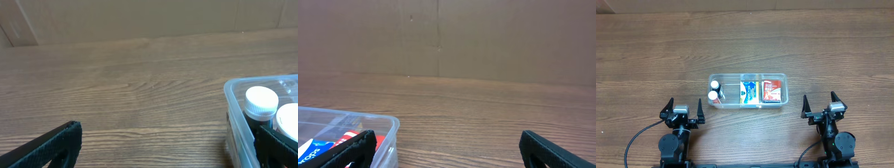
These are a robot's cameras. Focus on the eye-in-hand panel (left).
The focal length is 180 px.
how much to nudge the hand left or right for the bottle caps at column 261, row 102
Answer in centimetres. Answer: Right 9 cm
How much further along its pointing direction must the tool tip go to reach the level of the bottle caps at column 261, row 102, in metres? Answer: 0.07 m
